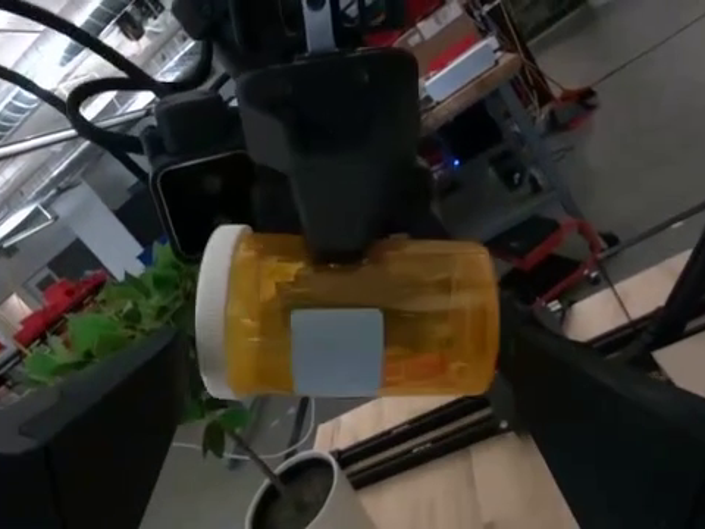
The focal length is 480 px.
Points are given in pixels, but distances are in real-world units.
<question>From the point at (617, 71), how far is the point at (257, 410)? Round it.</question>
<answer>Around 13 ft.</answer>
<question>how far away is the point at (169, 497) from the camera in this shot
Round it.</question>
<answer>It's 10 ft away.</answer>
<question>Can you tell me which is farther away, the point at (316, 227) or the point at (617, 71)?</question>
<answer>The point at (617, 71) is the more distant one.</answer>
